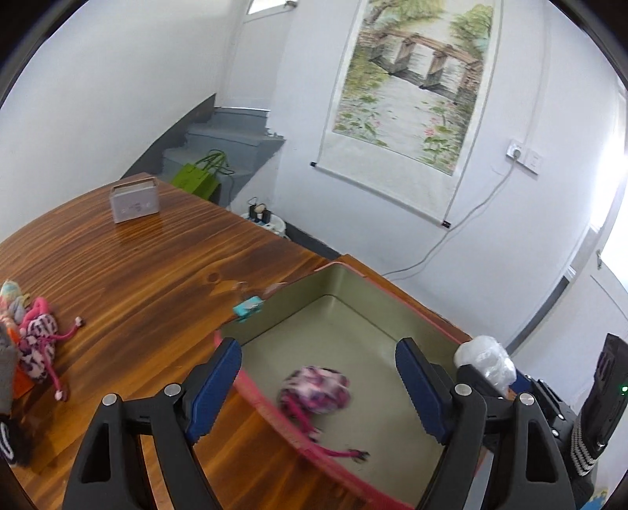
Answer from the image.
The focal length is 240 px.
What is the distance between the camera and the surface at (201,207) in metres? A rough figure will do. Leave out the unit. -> 0.5
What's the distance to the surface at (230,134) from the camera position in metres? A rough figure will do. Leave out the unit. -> 1.3
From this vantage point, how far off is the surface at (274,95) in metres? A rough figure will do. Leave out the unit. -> 1.2
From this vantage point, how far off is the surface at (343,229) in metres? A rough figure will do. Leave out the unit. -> 1.3
